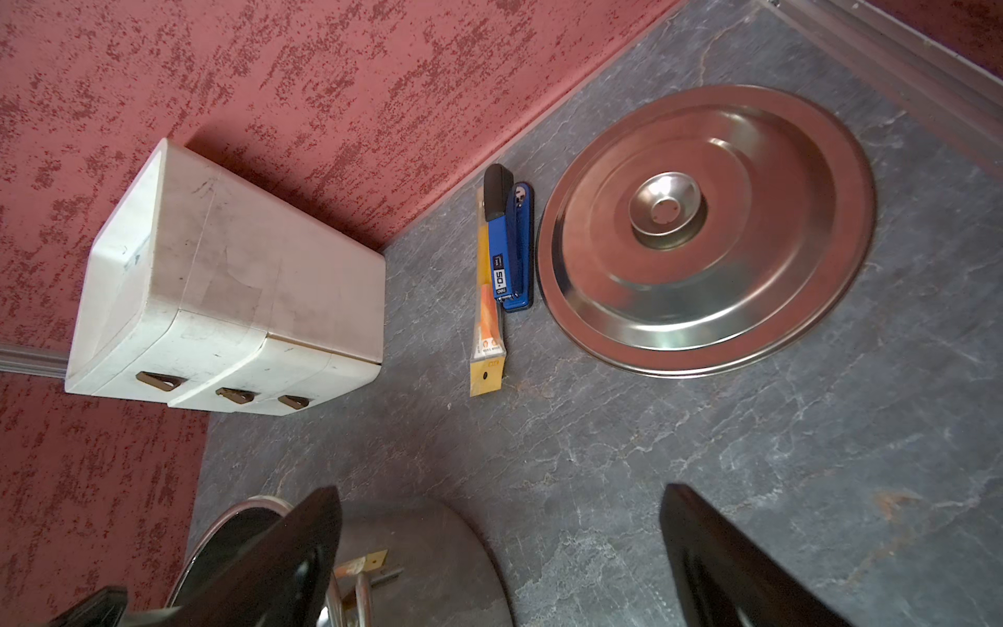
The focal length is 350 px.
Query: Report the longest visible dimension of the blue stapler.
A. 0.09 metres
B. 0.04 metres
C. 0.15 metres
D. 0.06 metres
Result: C
